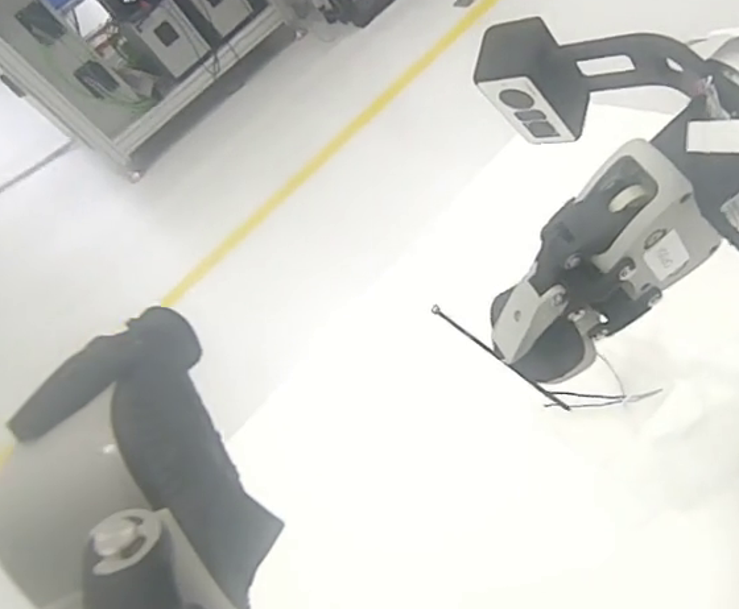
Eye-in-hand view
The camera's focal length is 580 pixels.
Camera distance of the point at (99, 444)?
Roughly 0.3 ft from the viewpoint.
How far is the point at (116, 547) to the point at (302, 149)?
Somewhere around 8.6 ft.
Say how far the point at (612, 410) is from the point at (99, 444).
approx 1.4 ft
Guess how far the point at (612, 410) is from the lens.
Its depth is about 1.5 ft.
How far apart are the point at (296, 44) and the point at (409, 175) in real space, point to point?
Looks like 5.1 ft.
What depth does the camera see the point at (116, 547) at?
Close to 0.3 ft.
Can you tell how far the point at (296, 44) is from the camera?
About 10.9 ft.
How far is the point at (409, 175) from me, looking through this camera?
The depth is 6.9 ft.
